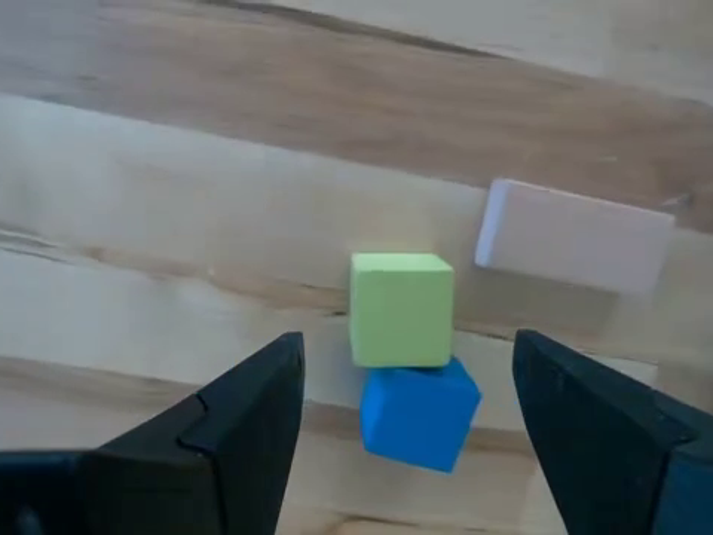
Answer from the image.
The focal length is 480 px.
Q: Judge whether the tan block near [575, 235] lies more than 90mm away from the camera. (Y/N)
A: Y
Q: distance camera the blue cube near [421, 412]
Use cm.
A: About 14.7cm
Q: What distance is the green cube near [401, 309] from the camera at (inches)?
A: About 5.6in
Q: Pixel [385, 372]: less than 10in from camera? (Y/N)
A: Y
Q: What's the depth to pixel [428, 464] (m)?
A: About 0.151m
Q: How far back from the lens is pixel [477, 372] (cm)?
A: About 18.2cm
